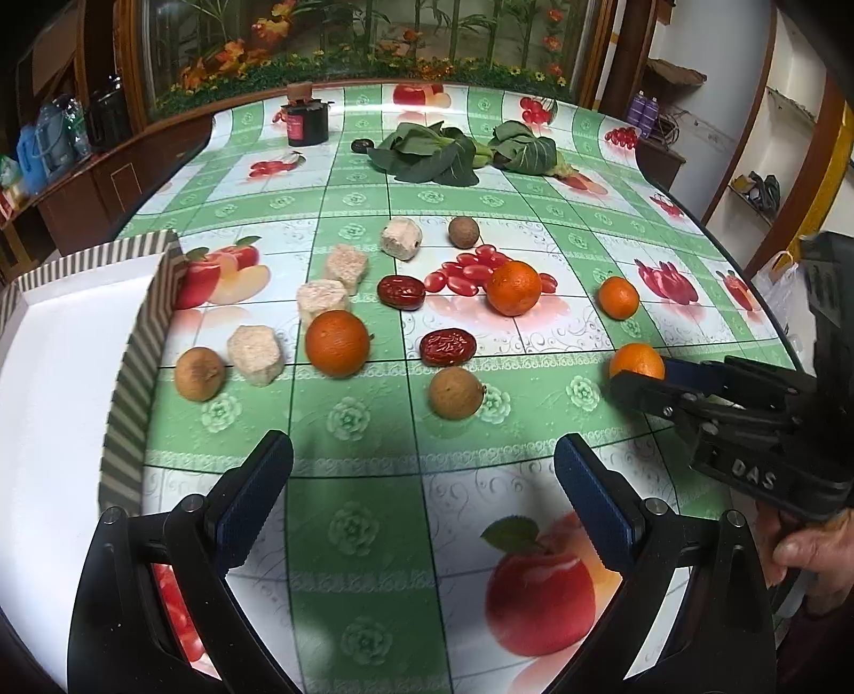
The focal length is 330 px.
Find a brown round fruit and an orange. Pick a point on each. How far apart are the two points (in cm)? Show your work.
Brown round fruit: at (200, 369), depth ≈ 13.1 cm
Orange: at (336, 336), depth ≈ 14.3 cm
Offset across the image ≈ 7.0 cm
Depth offset = 14.3 - 13.1 = 1.2 cm
Total distance = √(offset across the image² + depth offset²) = √(7.0² + 1.2²) = 7.1 cm
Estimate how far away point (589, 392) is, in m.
0.170
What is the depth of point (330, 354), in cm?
14.2
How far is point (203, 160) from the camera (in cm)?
34.2
